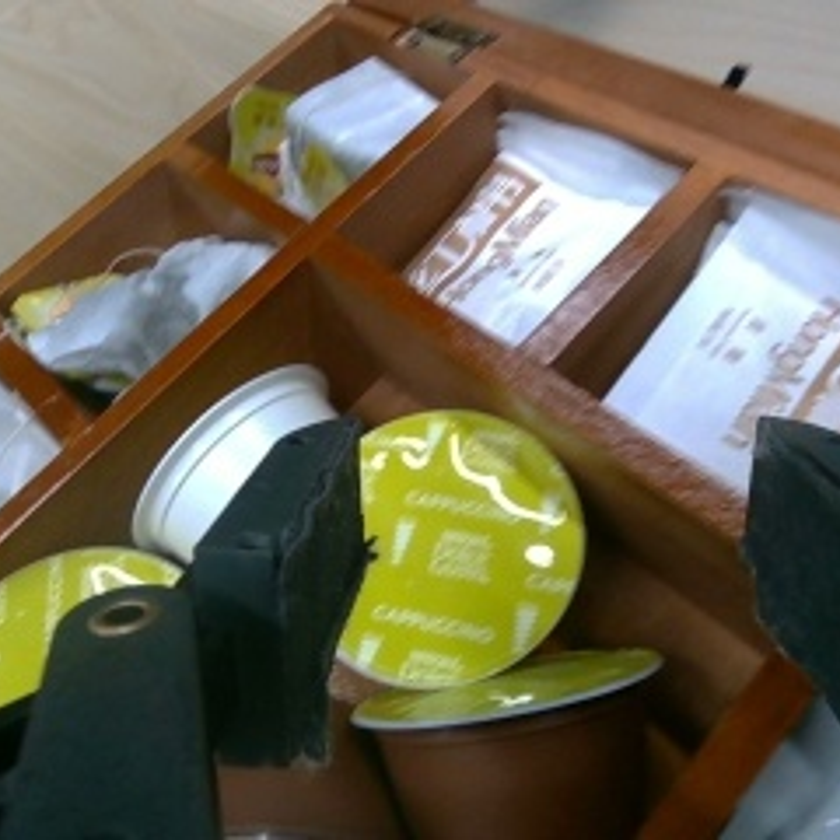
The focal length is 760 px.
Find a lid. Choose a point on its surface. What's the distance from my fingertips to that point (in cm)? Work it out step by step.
Where the fingertips would meet: at (548, 463), depth ≈ 11.2 cm
Lid: at (554, 680), depth ≈ 11.5 cm
Ahead = object depth − fingertip depth = 11.5 − 11.2 = 0.3 cm
Right of the fingertips ≈ 0.1 cm
Down from the fingertips ≈ 3.3 cm
Distance = √(ahead² + right² + down²) = √(0.3² + 0.1² + 3.3²) = 3.3 cm
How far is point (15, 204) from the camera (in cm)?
29.1
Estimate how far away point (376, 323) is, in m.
0.168
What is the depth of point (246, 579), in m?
0.067
